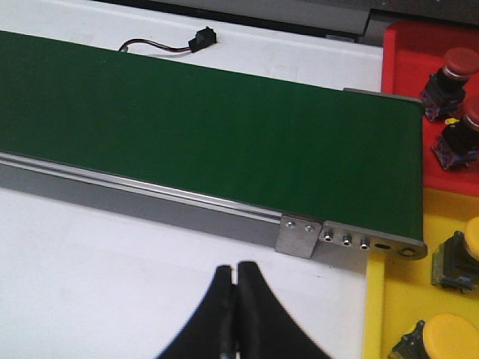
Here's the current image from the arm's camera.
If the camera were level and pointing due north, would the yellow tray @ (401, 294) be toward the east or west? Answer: east
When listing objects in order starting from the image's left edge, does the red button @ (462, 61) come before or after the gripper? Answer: after
